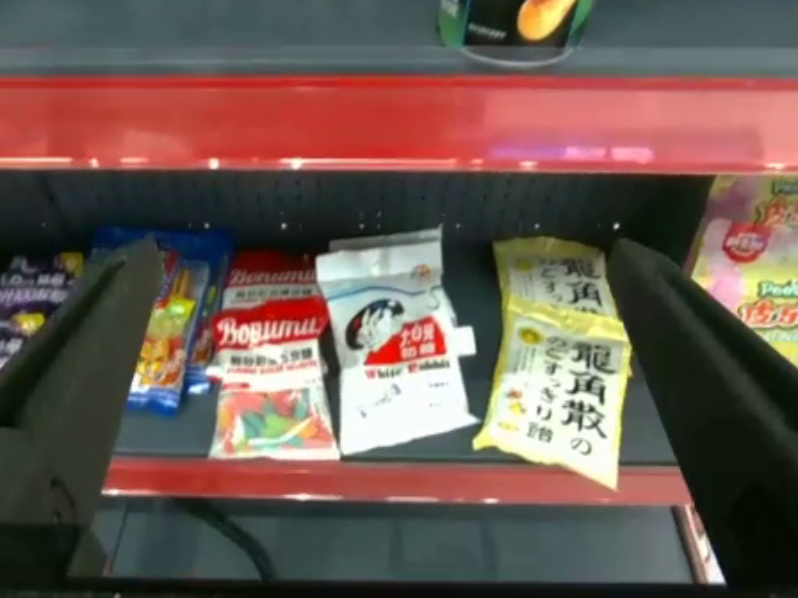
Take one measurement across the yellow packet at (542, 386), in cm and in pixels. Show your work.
Real size ≈ 12.4 cm
Endpoints: (495, 375), (621, 406)
Apparent size = √((621 - 495)² + (406 - 375)²) = 130 px
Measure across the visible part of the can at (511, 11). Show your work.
Real size ≈ 6.1 cm
Endpoints: (440, 11), (590, 11)
Apparent size = 590 - 440 = 150 px
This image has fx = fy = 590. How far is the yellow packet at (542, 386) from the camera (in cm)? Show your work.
Distance = focal length · real size / apparent size = 590 · 12.4 / 130 = 56.3 cm
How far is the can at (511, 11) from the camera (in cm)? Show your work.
Distance = focal length · real size / apparent size = 590 · 6.1 / 150 = 24.0 cm
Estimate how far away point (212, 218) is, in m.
0.729
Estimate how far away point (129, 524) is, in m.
0.923
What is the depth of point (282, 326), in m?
0.619
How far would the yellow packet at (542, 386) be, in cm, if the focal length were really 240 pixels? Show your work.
Distance = focal length · real size / apparent size = 240 · 12.4 / 130 = 22.9 cm
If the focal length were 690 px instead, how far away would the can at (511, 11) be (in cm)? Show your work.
Distance = focal length · real size / apparent size = 690 · 6.1 / 150 = 28.1 cm
